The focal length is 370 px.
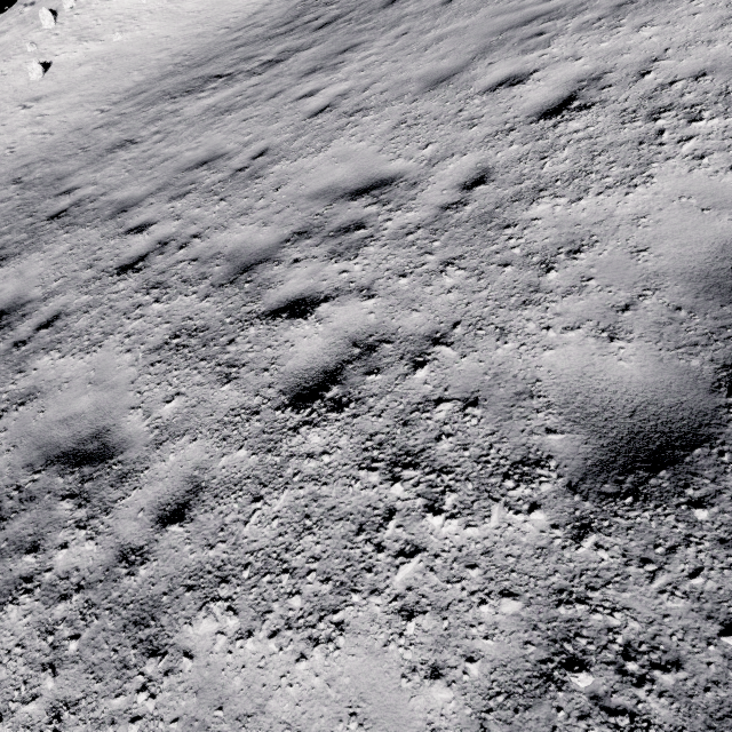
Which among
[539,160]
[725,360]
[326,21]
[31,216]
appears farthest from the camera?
[326,21]

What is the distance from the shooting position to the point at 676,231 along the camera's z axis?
9.05 feet

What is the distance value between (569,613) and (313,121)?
7237 mm

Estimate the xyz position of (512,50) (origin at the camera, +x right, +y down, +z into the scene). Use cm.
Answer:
(207, -444, 516)

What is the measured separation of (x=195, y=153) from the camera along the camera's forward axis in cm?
728

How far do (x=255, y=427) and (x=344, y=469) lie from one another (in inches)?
34.9

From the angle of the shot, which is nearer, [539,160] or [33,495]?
[33,495]

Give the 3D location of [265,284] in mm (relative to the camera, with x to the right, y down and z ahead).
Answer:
(-1099, -898, 4020)

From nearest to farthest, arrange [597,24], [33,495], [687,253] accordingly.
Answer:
[687,253] < [33,495] < [597,24]

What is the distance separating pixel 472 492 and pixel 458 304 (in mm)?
1522

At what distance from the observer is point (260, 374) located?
326cm

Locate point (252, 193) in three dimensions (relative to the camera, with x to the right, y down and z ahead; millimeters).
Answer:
(-1697, -2567, 5457)

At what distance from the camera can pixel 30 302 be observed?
555 cm

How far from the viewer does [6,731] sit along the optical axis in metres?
2.19

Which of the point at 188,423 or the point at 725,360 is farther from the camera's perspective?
the point at 188,423

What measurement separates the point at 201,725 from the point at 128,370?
316cm

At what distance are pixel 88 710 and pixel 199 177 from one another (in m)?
7.01

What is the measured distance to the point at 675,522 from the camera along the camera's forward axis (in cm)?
180

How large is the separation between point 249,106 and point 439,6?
4442mm

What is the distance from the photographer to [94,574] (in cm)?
262

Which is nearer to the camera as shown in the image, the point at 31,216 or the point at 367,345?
the point at 367,345

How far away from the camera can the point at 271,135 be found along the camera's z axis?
257 inches

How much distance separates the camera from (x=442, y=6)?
24.7 feet
